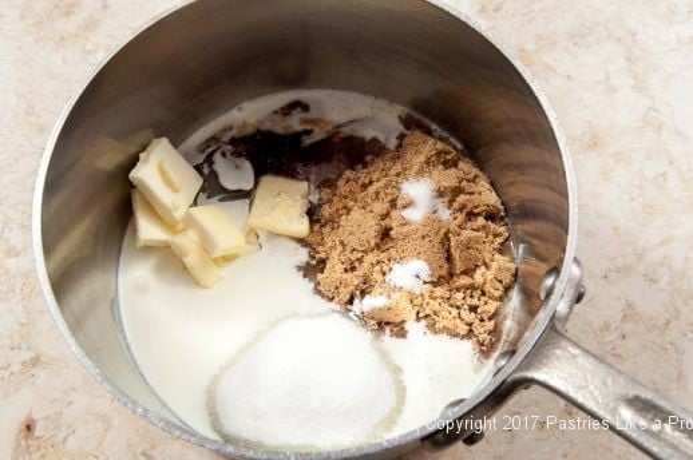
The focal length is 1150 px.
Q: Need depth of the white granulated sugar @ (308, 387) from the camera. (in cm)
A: 40.8 cm.
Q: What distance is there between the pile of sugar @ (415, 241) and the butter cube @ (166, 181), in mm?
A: 97 mm.
